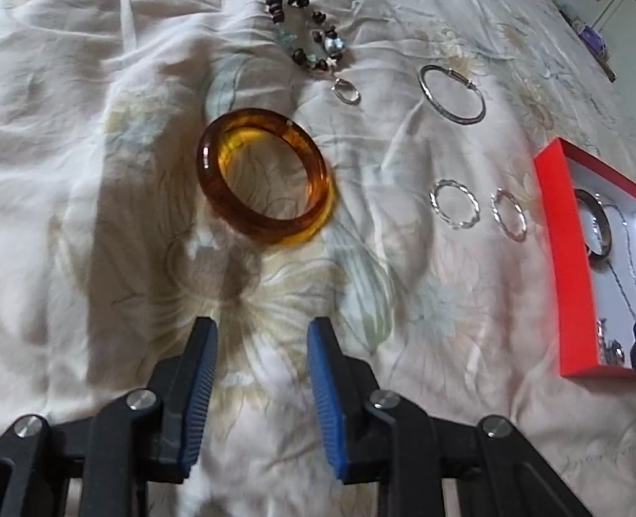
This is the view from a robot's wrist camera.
Pixel 43,457 vs pixel 170,70, which is nearer the lens? pixel 43,457
Let me know the depth of pixel 514,161. A rough figure will do. 0.29 meters
depth from camera for pixel 524,400
A rough figure will do. 0.22 meters
For my depth test, please say which of pixel 61,157 and pixel 477,234 is the farther object. pixel 477,234
Please compute the straight-line distance between pixel 61,157 and pixel 524,400. A rough figure will do. 0.30 meters
